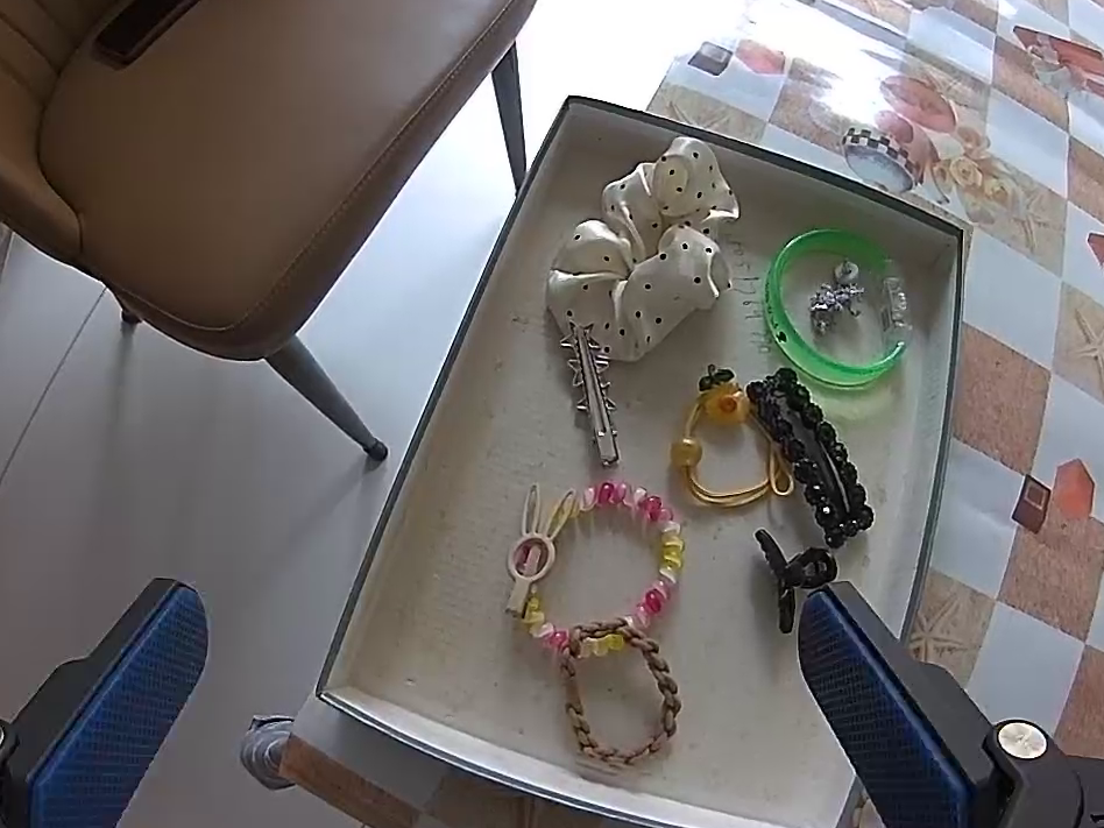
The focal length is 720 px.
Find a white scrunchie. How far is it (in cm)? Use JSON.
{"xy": [639, 270], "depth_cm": 29.3}
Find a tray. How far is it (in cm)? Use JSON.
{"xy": [425, 659], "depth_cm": 28.1}
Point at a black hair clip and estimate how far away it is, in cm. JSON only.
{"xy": [814, 564], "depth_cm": 27.1}
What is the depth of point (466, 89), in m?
0.585
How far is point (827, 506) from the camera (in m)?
0.280
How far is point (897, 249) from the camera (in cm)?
32.1
